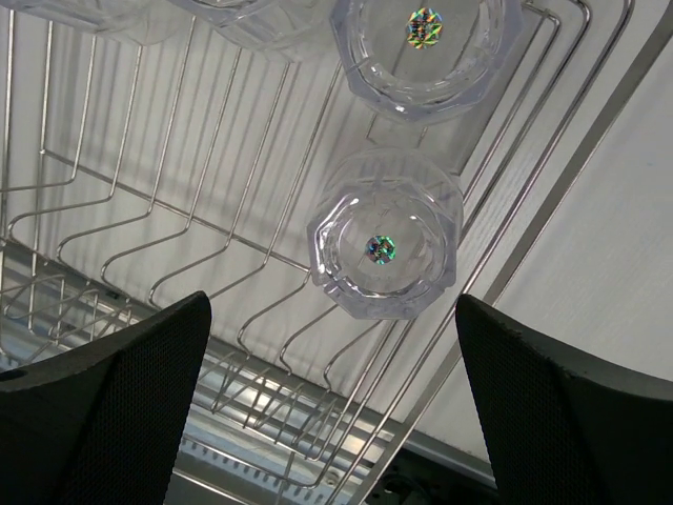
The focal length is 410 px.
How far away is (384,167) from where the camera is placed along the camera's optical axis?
180mm

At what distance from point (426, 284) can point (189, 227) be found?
0.205 meters

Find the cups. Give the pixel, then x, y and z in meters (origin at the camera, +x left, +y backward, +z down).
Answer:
[421, 179], at (-0.035, -0.174, -0.031)

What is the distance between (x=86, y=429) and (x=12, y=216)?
350 mm

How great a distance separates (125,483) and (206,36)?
257 mm

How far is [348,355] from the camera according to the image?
332 millimetres

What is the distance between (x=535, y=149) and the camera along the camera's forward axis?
0.255 meters

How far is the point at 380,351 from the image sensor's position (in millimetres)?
325

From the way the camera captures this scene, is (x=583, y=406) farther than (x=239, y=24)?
No

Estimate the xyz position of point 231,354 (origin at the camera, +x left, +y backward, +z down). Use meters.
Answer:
(0.090, -0.349, 0.087)

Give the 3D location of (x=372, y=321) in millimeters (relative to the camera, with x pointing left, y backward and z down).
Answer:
(-27, -318, 53)

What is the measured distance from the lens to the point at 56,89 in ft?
0.958

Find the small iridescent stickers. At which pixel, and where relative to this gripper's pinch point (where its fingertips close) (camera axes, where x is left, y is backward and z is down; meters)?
(380,248), offset (-0.021, -0.029, -0.019)

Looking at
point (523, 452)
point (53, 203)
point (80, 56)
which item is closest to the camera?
point (523, 452)

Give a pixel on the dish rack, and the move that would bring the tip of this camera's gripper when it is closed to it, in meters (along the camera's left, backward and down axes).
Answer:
[126, 210], offset (0.161, -0.168, -0.050)

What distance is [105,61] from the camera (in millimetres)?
279

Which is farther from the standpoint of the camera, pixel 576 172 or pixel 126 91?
pixel 126 91

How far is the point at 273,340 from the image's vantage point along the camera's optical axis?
1.113 ft

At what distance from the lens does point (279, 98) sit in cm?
26.8

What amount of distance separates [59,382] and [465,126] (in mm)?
246
